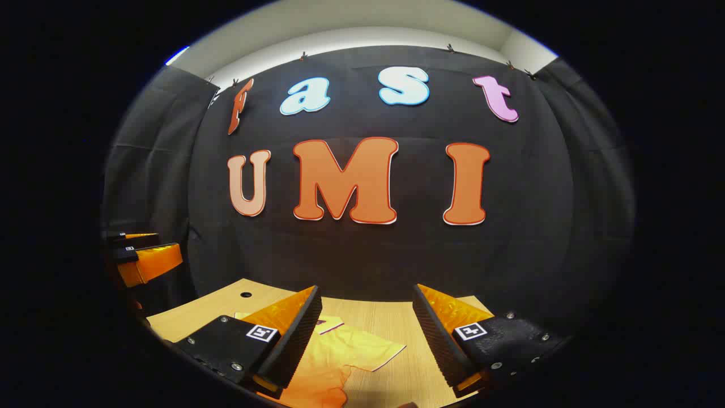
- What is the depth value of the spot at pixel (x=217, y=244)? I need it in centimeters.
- 60.9 centimeters.
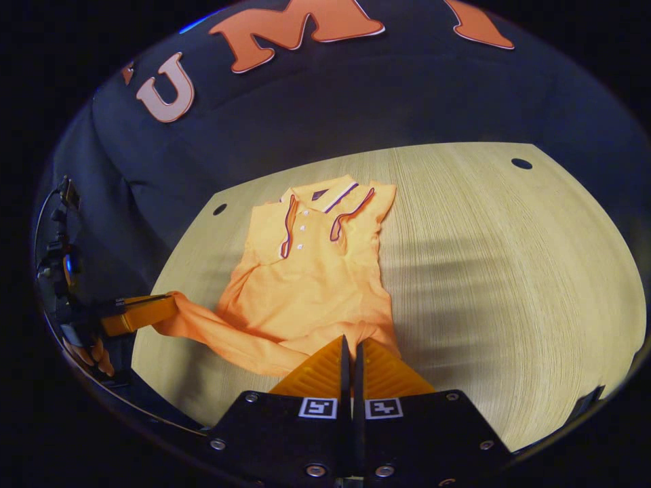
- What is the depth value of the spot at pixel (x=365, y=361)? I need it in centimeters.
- 10.6 centimeters.
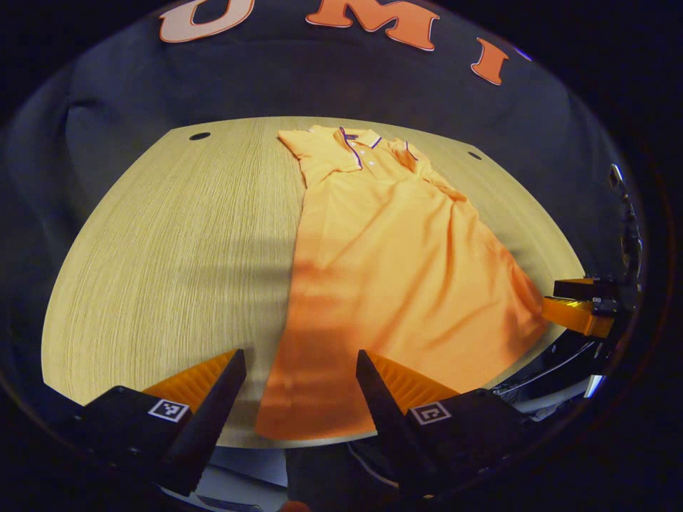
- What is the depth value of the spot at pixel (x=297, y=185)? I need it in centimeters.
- 31.8 centimeters.
